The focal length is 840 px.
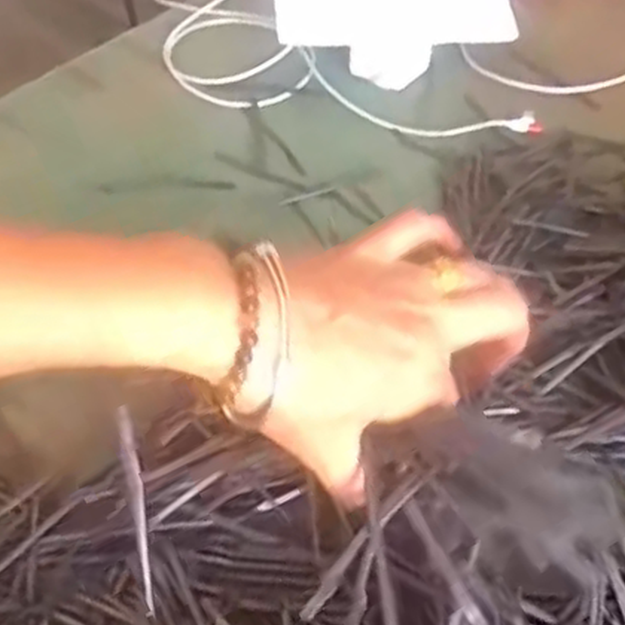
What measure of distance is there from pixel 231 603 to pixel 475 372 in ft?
0.529

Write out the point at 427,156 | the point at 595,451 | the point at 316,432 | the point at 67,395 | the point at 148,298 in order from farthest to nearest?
the point at 427,156
the point at 67,395
the point at 595,451
the point at 316,432
the point at 148,298

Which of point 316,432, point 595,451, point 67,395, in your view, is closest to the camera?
point 316,432

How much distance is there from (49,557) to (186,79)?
17.05 inches

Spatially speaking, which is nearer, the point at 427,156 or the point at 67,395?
the point at 67,395

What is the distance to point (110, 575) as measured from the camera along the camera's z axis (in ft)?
1.351

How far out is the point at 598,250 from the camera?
549 mm

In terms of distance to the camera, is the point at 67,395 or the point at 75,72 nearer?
the point at 67,395

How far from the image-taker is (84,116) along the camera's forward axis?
70.5 cm

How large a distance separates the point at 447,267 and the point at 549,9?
21.48 inches

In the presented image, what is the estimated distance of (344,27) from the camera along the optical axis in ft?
2.325

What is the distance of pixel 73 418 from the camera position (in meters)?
0.507

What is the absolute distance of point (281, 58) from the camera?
723 millimetres

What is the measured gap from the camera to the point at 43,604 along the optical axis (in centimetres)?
39.7

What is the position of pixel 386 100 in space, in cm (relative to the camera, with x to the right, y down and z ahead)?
(6.2, -17.6, 70.9)

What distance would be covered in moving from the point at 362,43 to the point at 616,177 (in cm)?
23.8

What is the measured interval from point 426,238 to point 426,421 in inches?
3.03

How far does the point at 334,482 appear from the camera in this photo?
0.320 metres

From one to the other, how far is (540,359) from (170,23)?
1.579 feet

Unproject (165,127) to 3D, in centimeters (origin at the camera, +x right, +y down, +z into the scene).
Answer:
(-11.6, -14.7, 68.3)

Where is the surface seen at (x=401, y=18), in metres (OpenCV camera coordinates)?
(0.074, -0.245, 0.713)

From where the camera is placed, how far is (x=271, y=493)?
1.454 feet

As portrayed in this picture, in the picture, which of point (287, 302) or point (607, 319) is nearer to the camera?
point (287, 302)
